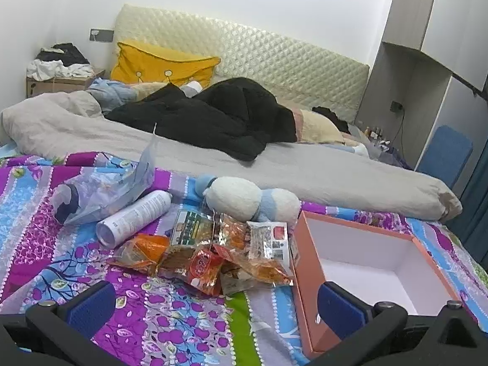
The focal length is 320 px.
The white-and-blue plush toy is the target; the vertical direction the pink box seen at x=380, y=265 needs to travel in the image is up.
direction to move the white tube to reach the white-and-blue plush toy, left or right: right
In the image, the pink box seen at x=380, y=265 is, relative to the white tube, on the right.
